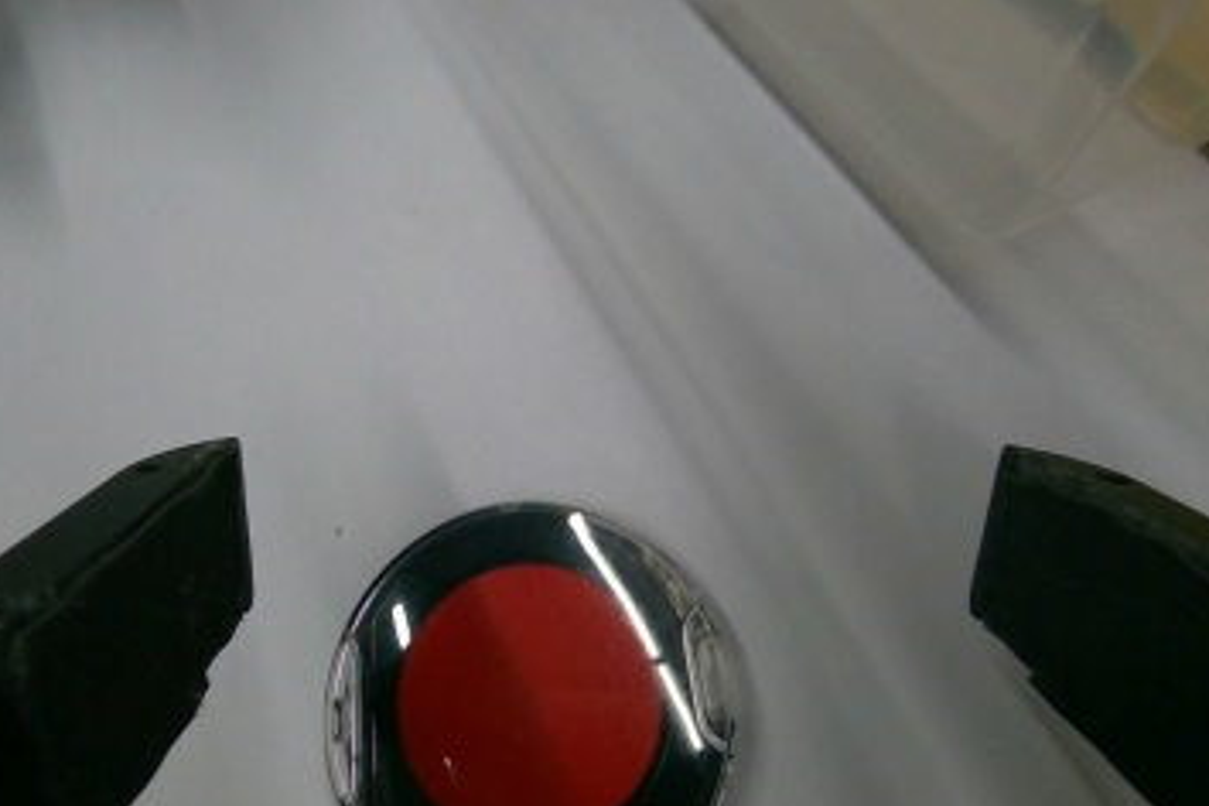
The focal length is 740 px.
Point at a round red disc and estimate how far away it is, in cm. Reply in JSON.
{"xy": [527, 677], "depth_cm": 11.3}
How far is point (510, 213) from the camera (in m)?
0.161
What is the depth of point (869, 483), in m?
0.130
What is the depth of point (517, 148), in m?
0.169
